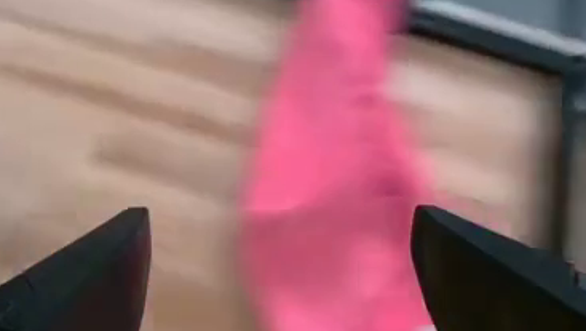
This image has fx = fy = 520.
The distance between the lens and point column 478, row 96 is 44.8 cm.
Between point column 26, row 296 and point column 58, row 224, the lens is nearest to point column 26, row 296.
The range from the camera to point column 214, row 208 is 38.3 cm.
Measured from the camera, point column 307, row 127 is 38.9 cm away.
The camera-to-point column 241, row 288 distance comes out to 37.1 cm.
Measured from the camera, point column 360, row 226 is 35.4 cm away.
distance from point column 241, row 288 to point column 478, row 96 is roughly 25.0 cm
